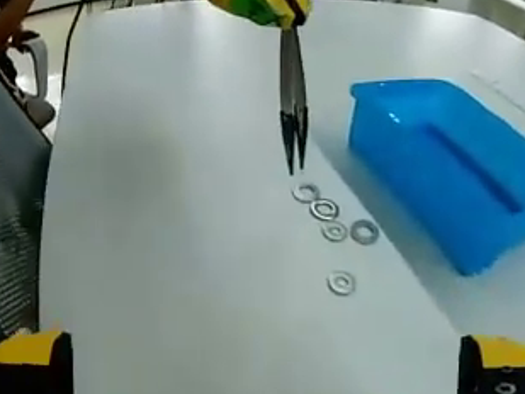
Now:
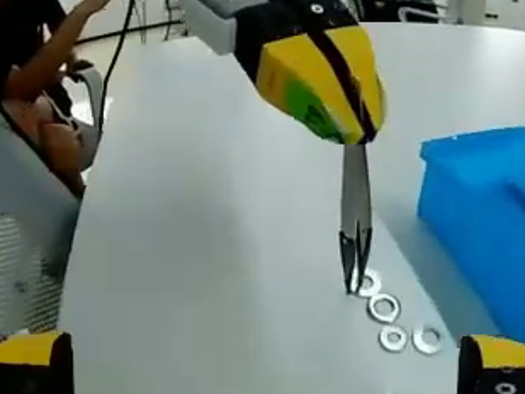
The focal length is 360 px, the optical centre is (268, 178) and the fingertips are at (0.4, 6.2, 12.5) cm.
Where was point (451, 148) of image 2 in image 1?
[378, 91]
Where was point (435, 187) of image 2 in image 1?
[364, 121]
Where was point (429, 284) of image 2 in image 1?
[362, 197]
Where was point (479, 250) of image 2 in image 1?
[403, 166]
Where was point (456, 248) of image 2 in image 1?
[383, 171]
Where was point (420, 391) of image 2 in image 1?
[361, 271]
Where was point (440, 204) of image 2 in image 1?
[368, 135]
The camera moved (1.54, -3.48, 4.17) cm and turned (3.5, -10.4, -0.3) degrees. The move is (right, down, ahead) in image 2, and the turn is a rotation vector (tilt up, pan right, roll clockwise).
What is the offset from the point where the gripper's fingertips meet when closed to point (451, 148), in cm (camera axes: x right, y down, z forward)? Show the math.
Match in image 1: (378, 91)
Lens distortion: too large to triangulate
Estimated depth ≈ 22.0 cm
Right of the camera ≈ 12.3 cm
Down from the camera ≈ -2.0 cm
From the fingertips = (right, down, depth) − fingertips = (12.3, -2.0, 22.0) − (0.4, 6.2, 12.5) = (11.9, -8.2, 9.5) cm
Between the fingers? no
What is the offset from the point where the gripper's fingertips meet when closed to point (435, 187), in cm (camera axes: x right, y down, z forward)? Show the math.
Match in image 1: (364, 121)
Lens distortion: too large to triangulate
Estimated depth ≈ 20.9 cm
Right of the camera ≈ 10.5 cm
Down from the camera ≈ 0.6 cm
From the fingertips = (right, down, depth) − fingertips = (10.5, 0.6, 20.9) − (0.4, 6.2, 12.5) = (10.1, -5.6, 8.4) cm
Between the fingers? no
